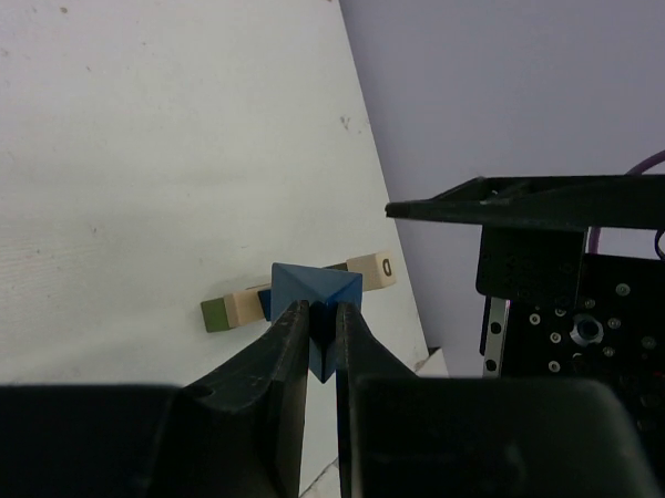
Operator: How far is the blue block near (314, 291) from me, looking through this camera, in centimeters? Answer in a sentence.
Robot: The distance between the lens and the blue block near (314, 291) is 14.9 centimeters.
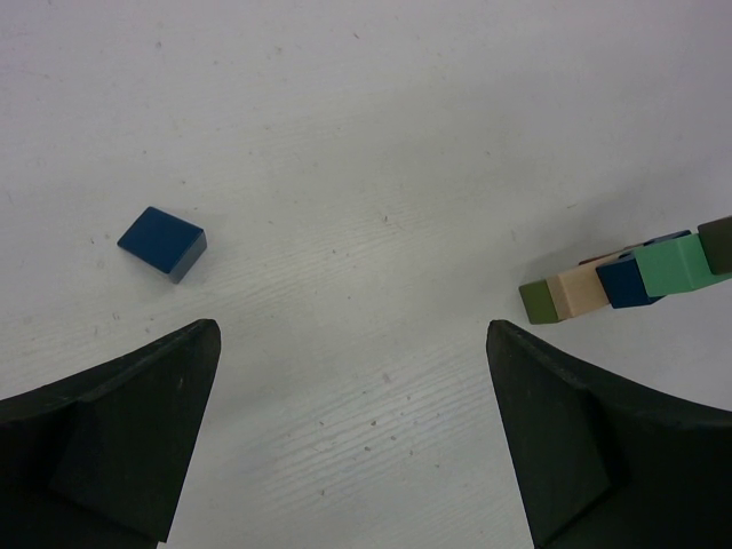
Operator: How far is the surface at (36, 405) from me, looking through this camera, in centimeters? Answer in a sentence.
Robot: The distance between the lens and the surface at (36, 405) is 7.8 centimeters.
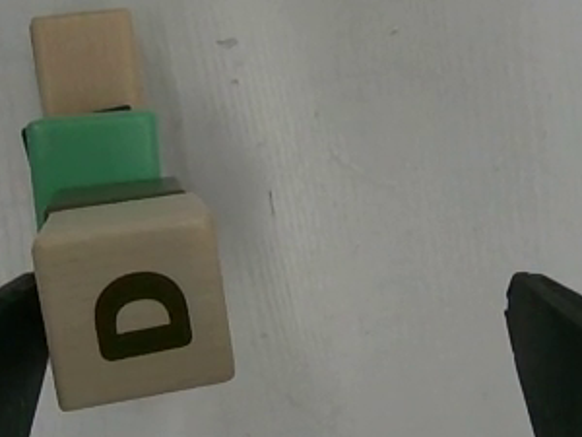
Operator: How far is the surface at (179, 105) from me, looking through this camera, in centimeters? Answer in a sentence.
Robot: The distance between the lens and the surface at (179, 105) is 27.7 centimeters.
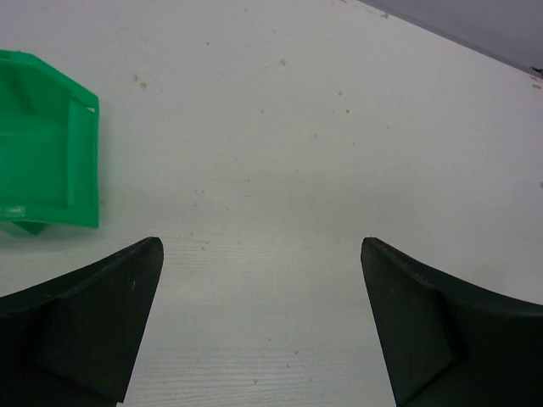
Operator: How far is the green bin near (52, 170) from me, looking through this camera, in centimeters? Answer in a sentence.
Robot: The distance between the lens and the green bin near (52, 170) is 29.3 centimeters.
